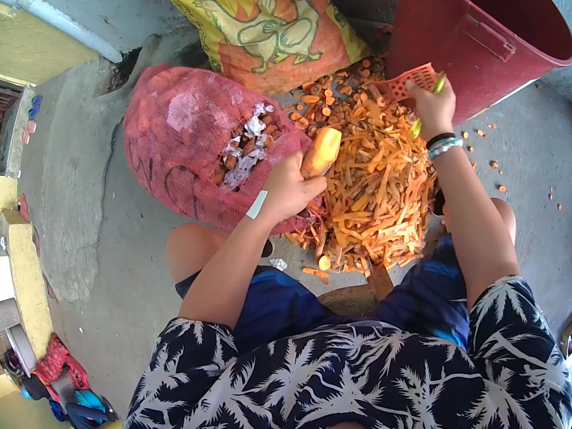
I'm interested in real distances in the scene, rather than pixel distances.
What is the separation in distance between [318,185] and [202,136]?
1.501 feet

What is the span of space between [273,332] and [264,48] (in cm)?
64.1

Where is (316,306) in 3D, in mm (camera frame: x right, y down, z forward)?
(54, 170, 432)

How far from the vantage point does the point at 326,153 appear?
12.42 inches

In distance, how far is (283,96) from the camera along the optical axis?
31.24 inches

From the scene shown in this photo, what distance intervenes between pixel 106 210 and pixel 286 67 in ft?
3.546

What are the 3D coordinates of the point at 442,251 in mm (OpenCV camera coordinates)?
(250, 62, 336)

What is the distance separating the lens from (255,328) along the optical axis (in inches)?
13.60

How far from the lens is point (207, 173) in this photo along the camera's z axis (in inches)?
25.98

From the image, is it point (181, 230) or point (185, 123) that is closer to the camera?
point (181, 230)

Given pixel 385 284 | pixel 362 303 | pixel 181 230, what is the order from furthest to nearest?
pixel 385 284
pixel 362 303
pixel 181 230

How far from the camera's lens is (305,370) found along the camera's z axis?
0.207 meters

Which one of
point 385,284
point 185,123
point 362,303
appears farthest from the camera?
point 185,123

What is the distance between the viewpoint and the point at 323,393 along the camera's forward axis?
6.95 inches

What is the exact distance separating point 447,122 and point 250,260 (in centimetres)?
32.3

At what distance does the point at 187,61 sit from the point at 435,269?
118.0 cm

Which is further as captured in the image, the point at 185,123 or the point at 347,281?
the point at 347,281

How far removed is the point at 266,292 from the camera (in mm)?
404

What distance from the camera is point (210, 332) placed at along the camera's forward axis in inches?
10.15

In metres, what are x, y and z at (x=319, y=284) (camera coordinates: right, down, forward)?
(0.110, 0.232, 0.791)

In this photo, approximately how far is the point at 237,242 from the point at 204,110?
0.489 m

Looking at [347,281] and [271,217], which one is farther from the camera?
[347,281]

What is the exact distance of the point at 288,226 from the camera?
72.6 cm
